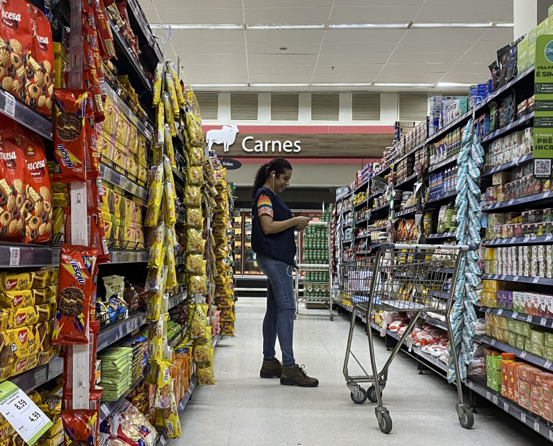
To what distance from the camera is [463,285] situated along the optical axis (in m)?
3.51

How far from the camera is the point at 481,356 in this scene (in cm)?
353

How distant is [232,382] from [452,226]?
2162 mm

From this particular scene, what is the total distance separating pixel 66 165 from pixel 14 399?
58cm

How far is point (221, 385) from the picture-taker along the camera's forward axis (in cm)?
399

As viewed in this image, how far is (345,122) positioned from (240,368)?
28.3 feet

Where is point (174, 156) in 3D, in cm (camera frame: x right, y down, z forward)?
(-63, -41, 317)

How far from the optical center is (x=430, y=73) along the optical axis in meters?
10.8

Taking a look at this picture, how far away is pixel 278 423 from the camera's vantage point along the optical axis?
3056 mm

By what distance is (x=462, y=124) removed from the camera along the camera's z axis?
13.4 feet

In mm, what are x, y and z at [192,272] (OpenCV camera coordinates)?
(-562, 329, 3417)

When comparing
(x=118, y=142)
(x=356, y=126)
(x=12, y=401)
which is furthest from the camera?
(x=356, y=126)

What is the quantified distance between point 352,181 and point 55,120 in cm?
1154

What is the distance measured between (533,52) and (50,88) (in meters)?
2.67

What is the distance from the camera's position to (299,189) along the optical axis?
13.8m

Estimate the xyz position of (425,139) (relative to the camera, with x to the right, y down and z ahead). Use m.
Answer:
(1.43, -0.80, 4.92)

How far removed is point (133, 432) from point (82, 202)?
1106 mm

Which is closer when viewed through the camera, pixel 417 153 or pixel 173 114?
pixel 173 114

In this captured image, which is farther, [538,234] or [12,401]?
[538,234]

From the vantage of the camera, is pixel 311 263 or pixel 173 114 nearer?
pixel 173 114

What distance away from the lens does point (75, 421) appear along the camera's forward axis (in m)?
1.36

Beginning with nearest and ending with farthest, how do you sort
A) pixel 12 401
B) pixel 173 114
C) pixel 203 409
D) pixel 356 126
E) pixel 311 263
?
pixel 12 401
pixel 173 114
pixel 203 409
pixel 311 263
pixel 356 126

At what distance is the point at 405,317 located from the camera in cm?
564
